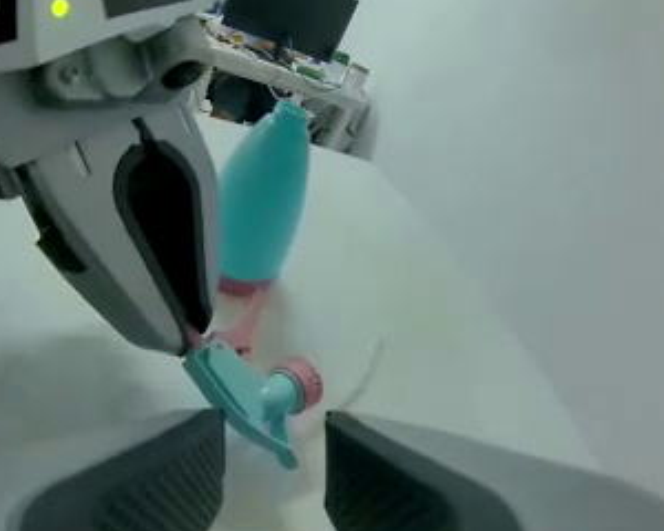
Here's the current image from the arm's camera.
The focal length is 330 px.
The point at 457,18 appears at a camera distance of 128.0 centimetres.
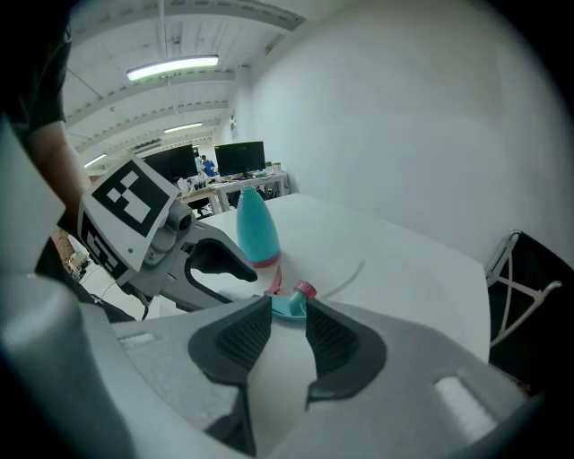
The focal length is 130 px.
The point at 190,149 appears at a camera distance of 116.9 centimetres.
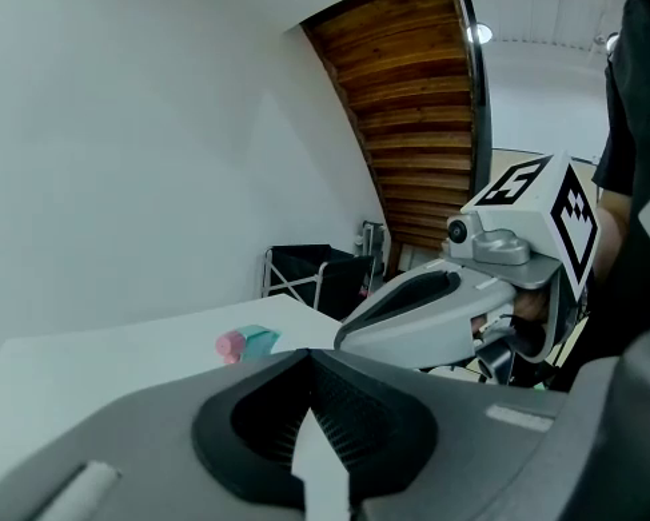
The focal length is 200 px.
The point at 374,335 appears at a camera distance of 12.0 centimetres.
